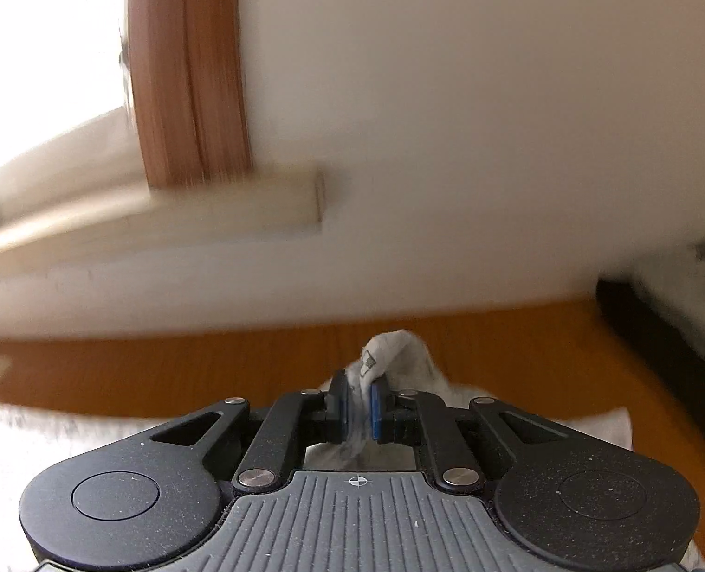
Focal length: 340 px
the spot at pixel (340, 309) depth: 263 millimeters
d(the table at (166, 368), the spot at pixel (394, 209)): 199 millimeters
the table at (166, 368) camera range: 226 millimeters
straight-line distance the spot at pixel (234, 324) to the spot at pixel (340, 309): 85 millimeters
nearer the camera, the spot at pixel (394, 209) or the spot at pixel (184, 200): the spot at pixel (184, 200)
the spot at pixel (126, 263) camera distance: 228 millimeters
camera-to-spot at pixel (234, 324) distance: 263 millimeters
